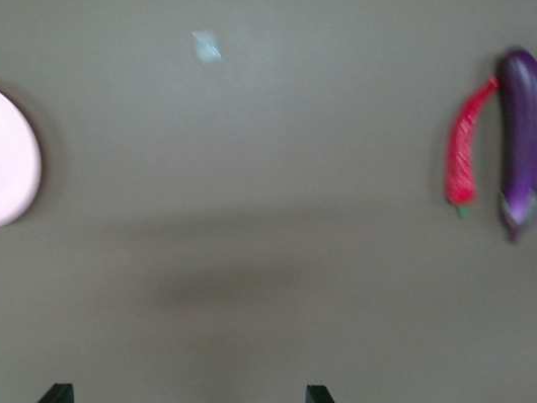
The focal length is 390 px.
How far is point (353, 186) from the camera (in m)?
0.54
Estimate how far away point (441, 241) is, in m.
0.56
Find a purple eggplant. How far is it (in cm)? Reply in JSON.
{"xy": [518, 73], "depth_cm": 46.5}
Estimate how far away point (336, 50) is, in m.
0.48
